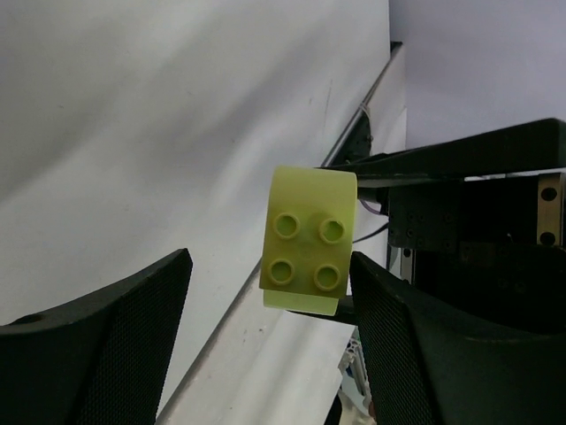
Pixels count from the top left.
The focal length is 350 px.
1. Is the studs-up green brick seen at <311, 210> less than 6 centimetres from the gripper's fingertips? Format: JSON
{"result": true}
